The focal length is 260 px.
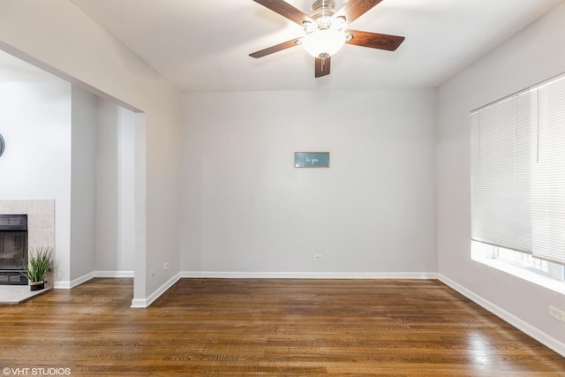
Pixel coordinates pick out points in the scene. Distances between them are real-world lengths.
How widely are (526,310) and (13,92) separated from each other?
6.65 meters

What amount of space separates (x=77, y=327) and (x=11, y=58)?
301 centimetres

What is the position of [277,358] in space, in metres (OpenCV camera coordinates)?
(-0.04, 1.37, 2.12)

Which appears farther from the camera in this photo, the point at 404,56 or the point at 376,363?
the point at 404,56

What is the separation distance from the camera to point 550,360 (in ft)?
6.83

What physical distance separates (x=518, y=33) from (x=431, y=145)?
168 cm

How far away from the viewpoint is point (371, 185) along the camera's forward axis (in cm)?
402

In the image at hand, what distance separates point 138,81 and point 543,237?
14.1 ft

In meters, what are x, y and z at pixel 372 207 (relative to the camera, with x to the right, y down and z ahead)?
(1.36, 0.30, 4.01)

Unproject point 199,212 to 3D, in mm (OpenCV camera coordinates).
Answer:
(-1279, 369, 4078)

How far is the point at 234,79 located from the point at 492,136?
10.4 feet

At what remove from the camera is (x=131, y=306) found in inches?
120

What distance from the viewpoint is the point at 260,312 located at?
2.92 m

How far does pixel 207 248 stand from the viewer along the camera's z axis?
13.4 ft

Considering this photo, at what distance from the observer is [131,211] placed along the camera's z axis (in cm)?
414

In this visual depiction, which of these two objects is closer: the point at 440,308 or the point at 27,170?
the point at 440,308

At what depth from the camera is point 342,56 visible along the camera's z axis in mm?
2947

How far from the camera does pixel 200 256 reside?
408 cm

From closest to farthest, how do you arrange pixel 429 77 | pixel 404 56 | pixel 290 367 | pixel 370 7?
pixel 370 7 → pixel 290 367 → pixel 404 56 → pixel 429 77

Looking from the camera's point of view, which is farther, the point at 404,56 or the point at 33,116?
the point at 33,116

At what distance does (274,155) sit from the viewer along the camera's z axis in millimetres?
4051

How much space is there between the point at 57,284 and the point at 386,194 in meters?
4.88

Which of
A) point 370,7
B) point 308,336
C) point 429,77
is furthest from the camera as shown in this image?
point 429,77
